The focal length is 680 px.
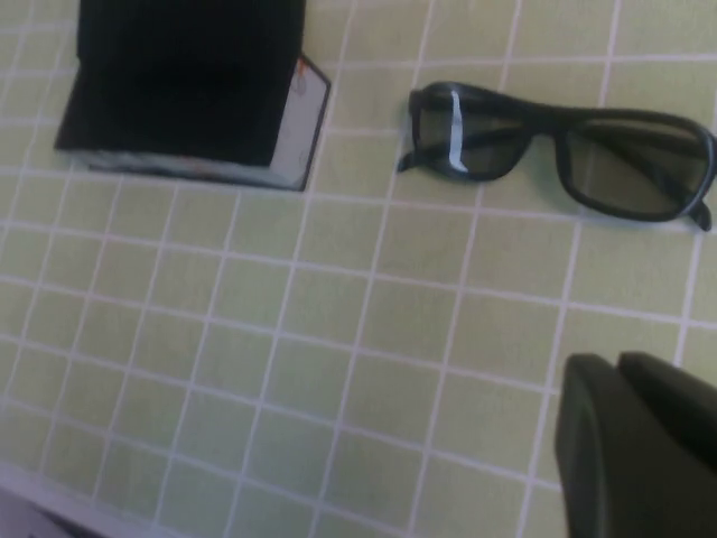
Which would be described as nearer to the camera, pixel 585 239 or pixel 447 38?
pixel 585 239

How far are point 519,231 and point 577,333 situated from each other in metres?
0.057

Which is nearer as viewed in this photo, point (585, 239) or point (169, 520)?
point (585, 239)

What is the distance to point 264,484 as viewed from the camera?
0.361 m

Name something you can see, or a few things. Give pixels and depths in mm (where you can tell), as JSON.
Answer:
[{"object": "glasses", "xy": [545, 117]}, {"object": "case", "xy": [185, 79], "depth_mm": 391}]

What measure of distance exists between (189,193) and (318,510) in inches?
8.11

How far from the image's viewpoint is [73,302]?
1.462ft

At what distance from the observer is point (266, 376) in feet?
1.219

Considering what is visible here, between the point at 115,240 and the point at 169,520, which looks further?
the point at 115,240

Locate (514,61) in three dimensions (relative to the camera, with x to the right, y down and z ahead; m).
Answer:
(0.082, -0.115, 0.353)

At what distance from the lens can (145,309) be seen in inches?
16.44

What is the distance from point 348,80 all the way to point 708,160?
0.197 m

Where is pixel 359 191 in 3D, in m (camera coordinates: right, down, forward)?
(0.002, -0.051, 0.373)

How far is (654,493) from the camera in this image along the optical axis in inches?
2.68

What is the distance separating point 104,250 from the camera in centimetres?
44.3

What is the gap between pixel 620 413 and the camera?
0.090 meters

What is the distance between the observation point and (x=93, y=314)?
0.435m
